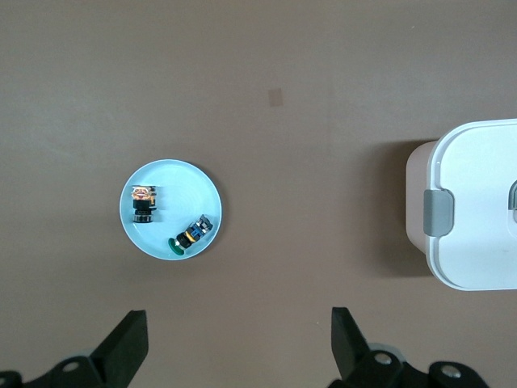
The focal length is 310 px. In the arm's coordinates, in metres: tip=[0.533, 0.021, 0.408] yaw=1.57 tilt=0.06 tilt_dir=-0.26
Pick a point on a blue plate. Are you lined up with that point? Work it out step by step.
Blue plate: pixel (187, 193)
Spot straight below the gripper: (259, 198)
Error right in the picture ≈ -0.130 m
Error up in the picture ≈ 0.012 m
Picture right, in the arm's axes = (cos(yaw), sin(yaw)) = (cos(1.57), sin(1.57)) = (0.001, 1.000)
Picture up, in the arm's axes = (-sin(yaw), cos(yaw)) = (-1.000, 0.001)
Move = error right × picture right + error up × picture up = -0.130 × (0.001, 1.000) + 0.012 × (-1.000, 0.001) = (-0.012, -0.130) m
New position = tip + move = (0.533, 0.021) + (-0.012, -0.130) = (0.521, -0.109) m
Distance to move = √((-0.012)² + (-0.130)²) = 0.131 m
Lined up (within 0.02 m)? 0.131 ≥ 0.02, so no
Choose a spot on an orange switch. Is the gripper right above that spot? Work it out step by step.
Orange switch: pixel (144, 203)
Spot straight below the gripper: (259, 198)
Error right in the picture ≈ -0.203 m
Error up in the picture ≈ 0.000 m
Picture right, in the arm's axes = (cos(yaw), sin(yaw)) = (cos(1.57), sin(1.57)) = (0.001, 1.000)
Picture up, in the arm's axes = (-sin(yaw), cos(yaw)) = (-1.000, 0.001)
Move = error right × picture right + error up × picture up = -0.203 × (0.001, 1.000) + 0.000 × (-1.000, 0.001) = (0.000, -0.203) m
New position = tip + move = (0.533, 0.021) + (0.000, -0.203) = (0.533, -0.182) m
Distance to move = √(0.000² + (-0.203)²) = 0.203 m
Lined up (within 0.02 m)? 0.203 ≥ 0.02, so no
